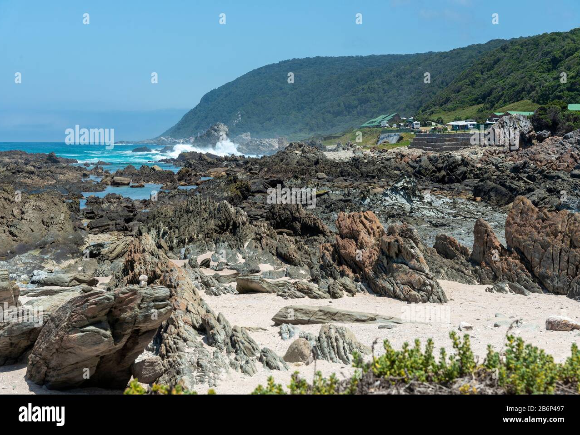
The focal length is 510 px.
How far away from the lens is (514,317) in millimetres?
10613

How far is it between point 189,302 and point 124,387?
248 cm

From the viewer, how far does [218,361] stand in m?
8.08

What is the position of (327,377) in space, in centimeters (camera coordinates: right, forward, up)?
(55, 749, -235)

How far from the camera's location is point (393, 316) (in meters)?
10.7

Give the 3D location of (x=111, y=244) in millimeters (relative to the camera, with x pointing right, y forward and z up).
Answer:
(-6710, 19206, -1008)

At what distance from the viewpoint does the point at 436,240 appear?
1613 centimetres

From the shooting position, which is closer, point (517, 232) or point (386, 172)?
point (517, 232)

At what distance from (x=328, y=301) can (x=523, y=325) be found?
4456 mm

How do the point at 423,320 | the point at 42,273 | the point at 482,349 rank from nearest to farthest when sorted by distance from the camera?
the point at 482,349, the point at 423,320, the point at 42,273

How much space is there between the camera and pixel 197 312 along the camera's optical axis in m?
9.53

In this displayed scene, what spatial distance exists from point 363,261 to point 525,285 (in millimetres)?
4197

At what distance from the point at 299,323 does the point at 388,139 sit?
68.3 meters

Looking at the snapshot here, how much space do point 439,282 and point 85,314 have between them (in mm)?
9972

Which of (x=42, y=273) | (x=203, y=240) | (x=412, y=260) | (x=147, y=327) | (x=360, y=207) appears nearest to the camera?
(x=147, y=327)

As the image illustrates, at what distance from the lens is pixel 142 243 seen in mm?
12361

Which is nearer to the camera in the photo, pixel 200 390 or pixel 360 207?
pixel 200 390

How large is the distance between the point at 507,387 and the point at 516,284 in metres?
8.66

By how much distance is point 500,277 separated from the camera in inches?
545

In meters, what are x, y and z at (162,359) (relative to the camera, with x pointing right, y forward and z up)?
(-2.00, 8.01, -2.23)

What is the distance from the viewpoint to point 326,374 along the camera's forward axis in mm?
7690

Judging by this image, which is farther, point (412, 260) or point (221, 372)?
point (412, 260)
